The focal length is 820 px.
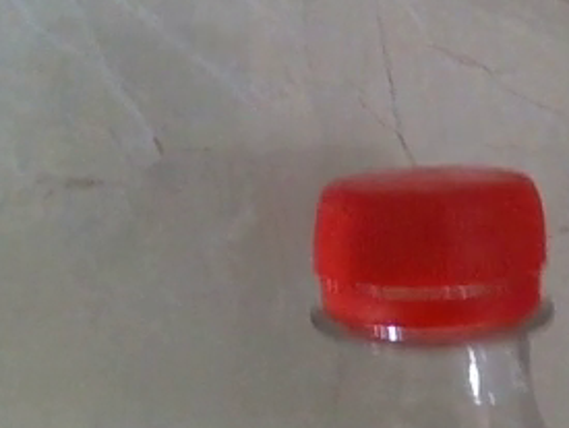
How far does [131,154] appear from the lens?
132mm

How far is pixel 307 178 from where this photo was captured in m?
0.136

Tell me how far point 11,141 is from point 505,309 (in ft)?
0.259

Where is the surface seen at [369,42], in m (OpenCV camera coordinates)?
(0.014, -0.028, 0.135)

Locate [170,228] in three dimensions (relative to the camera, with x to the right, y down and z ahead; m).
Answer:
(-0.018, 0.003, 0.134)

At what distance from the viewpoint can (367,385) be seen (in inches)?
5.54

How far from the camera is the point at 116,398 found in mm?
136

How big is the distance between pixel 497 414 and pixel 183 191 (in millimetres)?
69

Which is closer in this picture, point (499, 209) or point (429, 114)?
point (499, 209)

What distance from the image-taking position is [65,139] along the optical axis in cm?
13.0

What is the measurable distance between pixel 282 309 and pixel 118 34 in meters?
0.051

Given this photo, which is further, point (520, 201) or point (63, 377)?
point (63, 377)

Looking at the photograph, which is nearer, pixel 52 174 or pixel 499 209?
pixel 499 209

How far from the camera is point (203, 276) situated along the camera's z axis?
136 millimetres

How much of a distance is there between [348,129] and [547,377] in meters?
0.060

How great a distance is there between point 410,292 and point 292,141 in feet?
0.155

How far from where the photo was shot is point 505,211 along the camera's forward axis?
97 mm

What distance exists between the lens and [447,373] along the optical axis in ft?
0.458

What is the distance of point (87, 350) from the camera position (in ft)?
0.441

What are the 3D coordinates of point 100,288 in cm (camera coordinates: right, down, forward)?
(-3.0, 1.2, 13.4)

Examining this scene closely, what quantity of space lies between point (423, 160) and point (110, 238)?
5.4 cm
